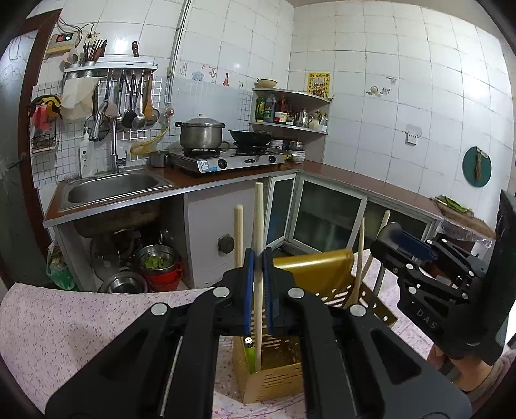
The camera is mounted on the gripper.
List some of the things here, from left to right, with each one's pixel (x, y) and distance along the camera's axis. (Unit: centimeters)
stainless steel pot: [124, 281], 84.8 cm
stainless steel sink: [129, 182], 82.1 cm
black ladle: [129, 116], 84.1 cm
stainless steel pot: [162, 159], 107.9 cm
stainless steel pot: [168, 253], 101.9 cm
red plastic bucket: [169, 281], 94.2 cm
gas stove: [198, 161], 88.6 cm
stainless steel pot: [202, 132], 97.3 cm
black wok: [243, 138], 127.9 cm
stainless steel pot: [292, 145], 185.4 cm
gold plastic basket: [328, 275], 18.2 cm

